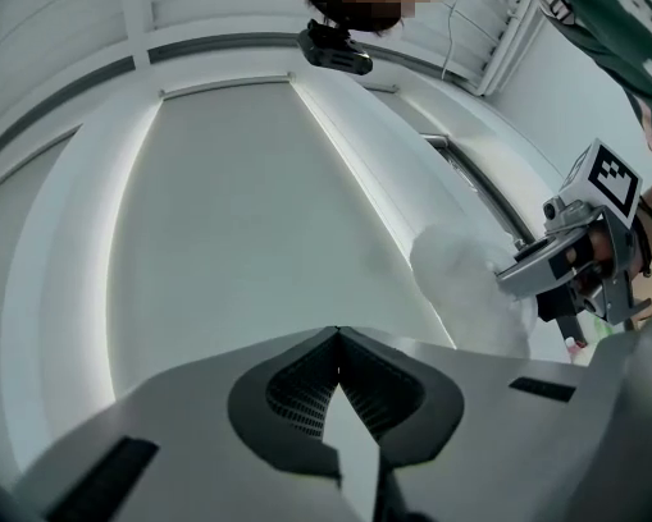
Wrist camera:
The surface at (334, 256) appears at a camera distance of 17 inches.
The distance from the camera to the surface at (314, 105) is 28 inches.
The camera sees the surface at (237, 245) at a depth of 17 inches.
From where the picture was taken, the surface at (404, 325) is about 15 inches away.
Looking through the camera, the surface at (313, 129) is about 26 inches away.
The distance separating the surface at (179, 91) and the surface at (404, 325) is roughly 57 inches.
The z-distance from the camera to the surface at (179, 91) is 27 inches.
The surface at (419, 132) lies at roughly 34 inches from the camera.
